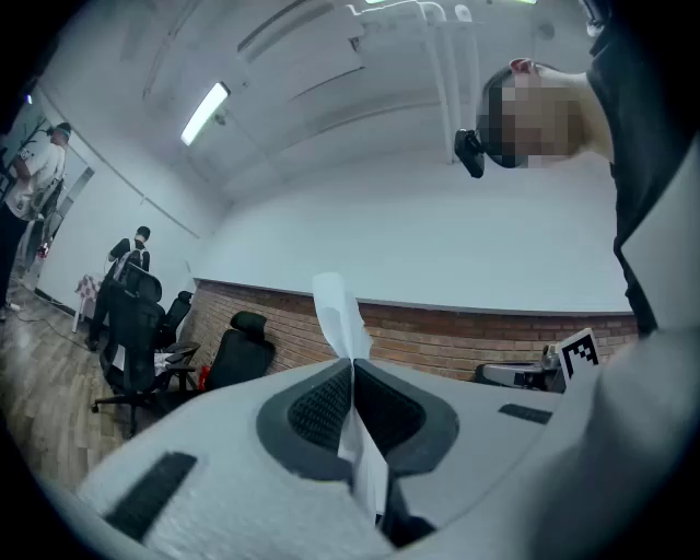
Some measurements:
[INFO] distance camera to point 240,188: 256 cm
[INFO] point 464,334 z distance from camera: 78 cm
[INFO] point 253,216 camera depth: 217 cm
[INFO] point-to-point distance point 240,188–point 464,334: 381 cm
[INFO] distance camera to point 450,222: 95 cm
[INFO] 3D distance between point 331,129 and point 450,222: 166 cm
